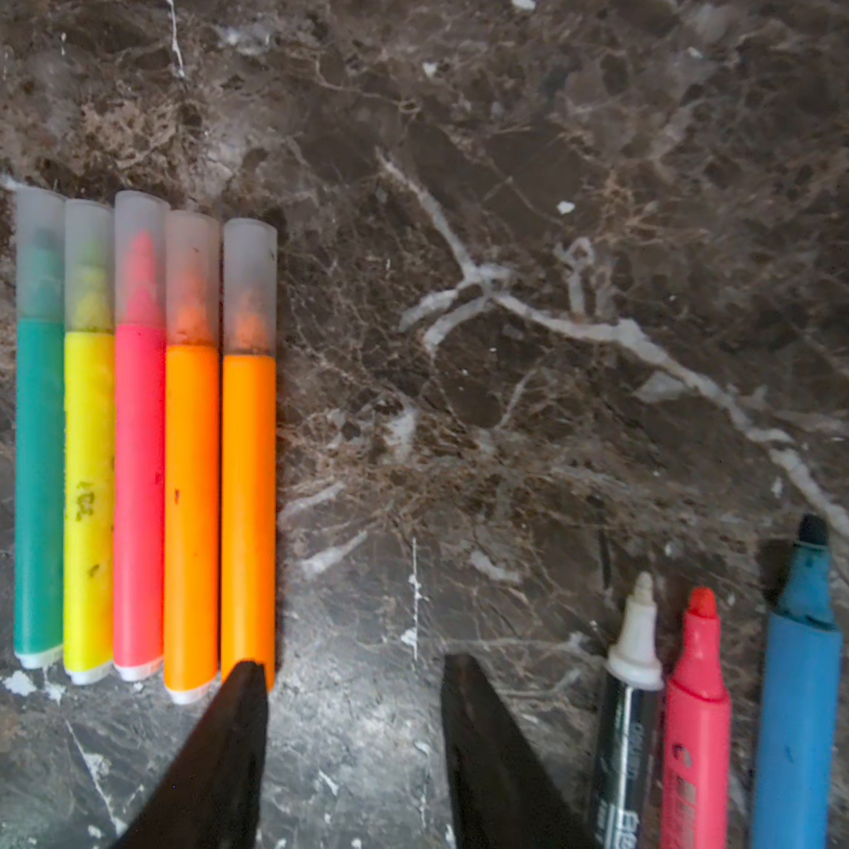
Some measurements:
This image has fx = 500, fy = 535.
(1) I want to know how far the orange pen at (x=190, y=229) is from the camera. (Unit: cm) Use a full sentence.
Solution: The orange pen at (x=190, y=229) has a depth from the camera of 14.2 cm.
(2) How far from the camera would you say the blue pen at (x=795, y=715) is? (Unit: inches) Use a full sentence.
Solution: The estimated depth of the blue pen at (x=795, y=715) from the camera is 5.1 in.
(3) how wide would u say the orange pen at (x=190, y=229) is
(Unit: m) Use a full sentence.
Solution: To fit around the orange pen at (x=190, y=229), the fingers should spread 0.015 m.
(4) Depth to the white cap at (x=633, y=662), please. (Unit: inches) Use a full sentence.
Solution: From the lens, the white cap at (x=633, y=662) is about 5.3 in away.
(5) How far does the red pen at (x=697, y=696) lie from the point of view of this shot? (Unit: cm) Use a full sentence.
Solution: From the viewpoint of this photo, the red pen at (x=697, y=696) is 13.3 cm away.
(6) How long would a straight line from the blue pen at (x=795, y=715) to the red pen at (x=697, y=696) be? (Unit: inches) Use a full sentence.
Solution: From the blue pen at (x=795, y=715) to the red pen at (x=697, y=696) it is 1.0 in.
